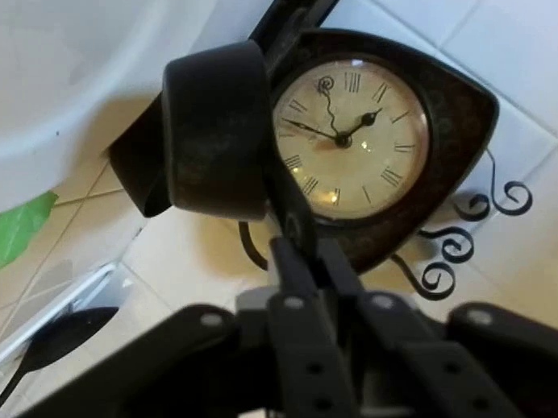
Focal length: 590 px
The surface at (439, 146) appears at a camera distance of 453 millimeters.
The range from the camera to the surface at (109, 381) is 98 millimeters.
The camera sees the surface at (472, 25) at a depth of 468 millimeters.
The depth of the surface at (314, 171) is 479 millimeters.
The 3D distance between the surface at (314, 171) and the surface at (358, 93) comes to 69 millimeters.
The surface at (503, 259) sits 491 millimeters from the camera.
The z-distance from the camera to the surface at (253, 27) is 458 millimeters.
